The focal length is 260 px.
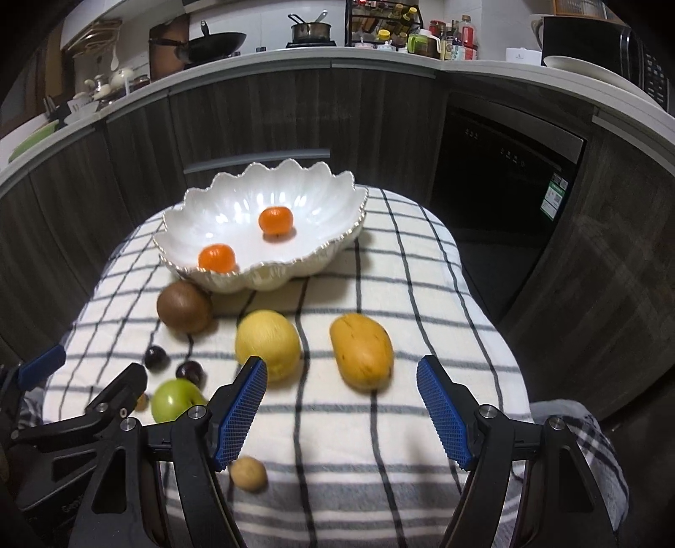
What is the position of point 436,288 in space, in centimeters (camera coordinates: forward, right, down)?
(29.7, 11.4, -0.3)

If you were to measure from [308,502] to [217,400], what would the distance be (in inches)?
5.26

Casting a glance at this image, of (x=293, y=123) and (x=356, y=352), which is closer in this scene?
(x=356, y=352)

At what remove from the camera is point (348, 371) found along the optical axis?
19.8cm

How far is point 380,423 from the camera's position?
0.188 meters

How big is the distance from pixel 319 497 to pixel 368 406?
86mm

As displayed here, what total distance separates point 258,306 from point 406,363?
0.166 metres

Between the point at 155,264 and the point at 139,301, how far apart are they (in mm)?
77

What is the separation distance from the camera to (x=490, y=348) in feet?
0.774

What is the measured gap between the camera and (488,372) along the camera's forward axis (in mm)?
216

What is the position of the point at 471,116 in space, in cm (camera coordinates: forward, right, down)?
(55.6, 37.2, -49.8)

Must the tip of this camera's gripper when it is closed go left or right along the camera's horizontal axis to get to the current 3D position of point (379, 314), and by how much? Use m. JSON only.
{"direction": "right", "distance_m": 0.038}

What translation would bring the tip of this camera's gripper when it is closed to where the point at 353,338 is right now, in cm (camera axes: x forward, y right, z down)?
(8.0, 0.9, 0.3)

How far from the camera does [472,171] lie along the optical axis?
0.623 m

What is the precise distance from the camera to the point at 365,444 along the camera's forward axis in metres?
0.176

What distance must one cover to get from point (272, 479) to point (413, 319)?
20.2cm

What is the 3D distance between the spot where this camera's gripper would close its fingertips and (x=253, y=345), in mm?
87

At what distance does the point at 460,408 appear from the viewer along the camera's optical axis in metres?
0.075

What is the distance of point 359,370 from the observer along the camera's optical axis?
192 millimetres

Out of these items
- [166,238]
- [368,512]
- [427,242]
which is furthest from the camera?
[427,242]

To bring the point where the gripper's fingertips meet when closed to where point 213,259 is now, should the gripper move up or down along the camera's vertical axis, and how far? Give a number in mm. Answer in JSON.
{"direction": "up", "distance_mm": 72}

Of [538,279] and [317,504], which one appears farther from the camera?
[538,279]

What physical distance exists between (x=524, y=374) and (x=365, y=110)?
2.973 feet

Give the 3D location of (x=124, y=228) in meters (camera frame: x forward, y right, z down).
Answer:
(0.874, -1.014, -0.290)

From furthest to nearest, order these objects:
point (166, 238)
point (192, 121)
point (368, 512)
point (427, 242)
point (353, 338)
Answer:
point (192, 121), point (427, 242), point (166, 238), point (353, 338), point (368, 512)

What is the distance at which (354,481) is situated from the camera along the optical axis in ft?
0.505

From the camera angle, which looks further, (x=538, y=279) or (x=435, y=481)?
(x=538, y=279)
